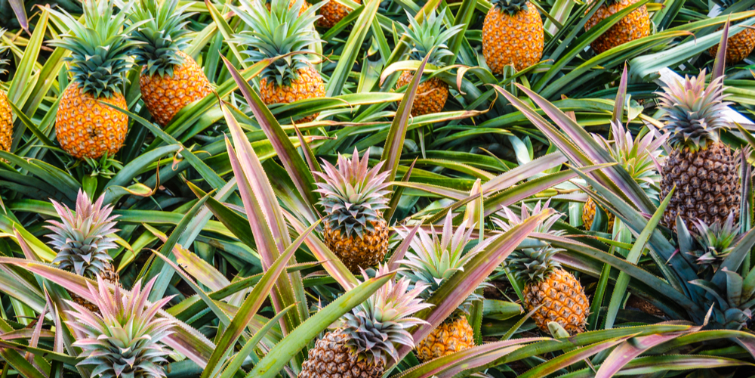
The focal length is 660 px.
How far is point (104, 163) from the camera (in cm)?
170.8
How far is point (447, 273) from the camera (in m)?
1.167
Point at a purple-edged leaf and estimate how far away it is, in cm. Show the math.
Pixel: (278, 140)
Opposite edges: (222, 55), (315, 217)
Size in the image = sqrt((315 - 222)**2 + (217 - 55)**2) = 187 px
True size ~ 41.9 cm
Depth = focal length * true size / size in the image = 660 * 41.9 / 187 = 147.9 cm
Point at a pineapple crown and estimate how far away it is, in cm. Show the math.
Pixel: (439, 258)
Opposite edges: (431, 295), (448, 212)
Size in the image = sqrt((448 - 431)**2 + (295 - 212)**2) = 85 px
True size ~ 15.3 cm
Depth = focal length * true size / size in the image = 660 * 15.3 / 85 = 118.8 cm
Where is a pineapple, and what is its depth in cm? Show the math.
Pixel: (697, 154)
Opposite edges: (691, 77), (707, 224)
Size in the image = sqrt((707 - 691)**2 + (224 - 77)**2) = 148 px
True size ~ 28.5 cm
Depth = focal length * true size / size in the image = 660 * 28.5 / 148 = 127.1 cm
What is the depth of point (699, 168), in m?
1.277
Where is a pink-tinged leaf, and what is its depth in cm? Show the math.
Pixel: (471, 277)
Opposite edges: (399, 351), (551, 209)
Size in the image = sqrt((551 - 399)**2 + (351 - 209)**2) = 208 px
True size ~ 36.4 cm
Depth = focal length * true size / size in the image = 660 * 36.4 / 208 = 115.5 cm
